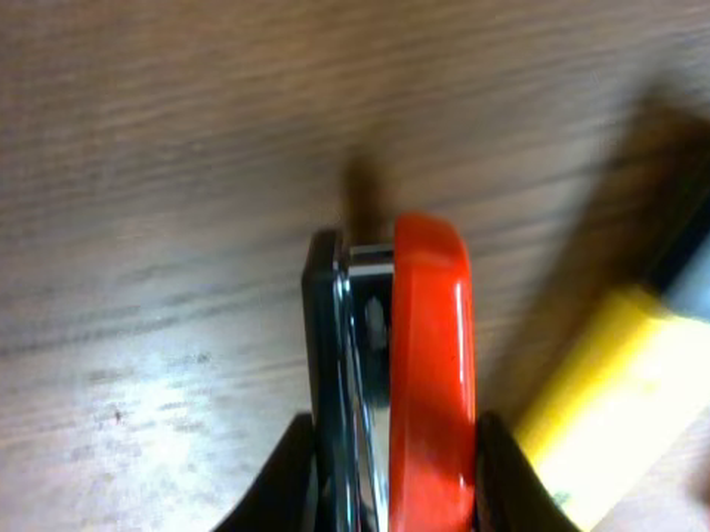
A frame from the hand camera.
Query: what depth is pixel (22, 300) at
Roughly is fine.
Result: 10 cm
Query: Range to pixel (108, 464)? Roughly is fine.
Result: 12 cm
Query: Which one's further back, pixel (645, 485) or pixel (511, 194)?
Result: pixel (645, 485)
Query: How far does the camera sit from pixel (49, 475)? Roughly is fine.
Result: 12 cm
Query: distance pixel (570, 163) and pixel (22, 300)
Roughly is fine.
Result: 11 cm
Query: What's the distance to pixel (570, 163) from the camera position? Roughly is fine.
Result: 9 cm
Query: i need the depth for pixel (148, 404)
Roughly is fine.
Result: 11 cm
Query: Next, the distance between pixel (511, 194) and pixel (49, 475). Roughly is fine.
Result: 12 cm
